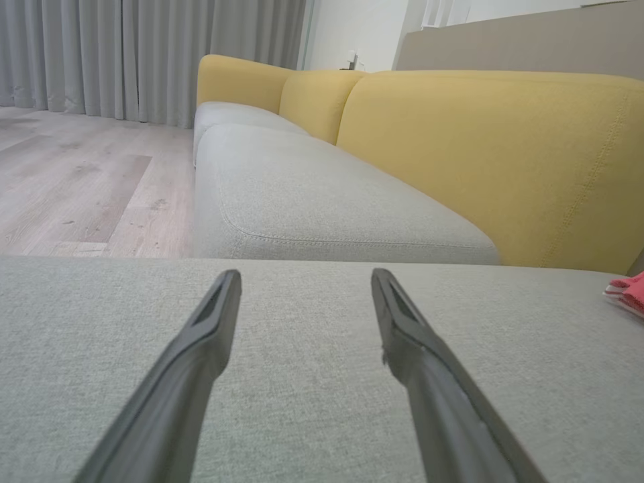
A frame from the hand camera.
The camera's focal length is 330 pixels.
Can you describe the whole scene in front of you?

My two dark gripper fingers reach out over a grey fabric surface, with a bit of red and white material at the right edge. Beyond it is a long sofa with grey seats and a yellow backrest. Light wood-look flooring and grey curtains are visible on the left, with a pale wall behind.

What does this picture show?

It shows a grey and yellow sofa in a room with grey curtains and a light wood-look floor, seen past two gripper fingers.

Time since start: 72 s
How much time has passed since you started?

72 seconds have passed since I started.

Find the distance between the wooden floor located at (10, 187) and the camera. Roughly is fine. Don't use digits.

one hundred eighteen centimetres

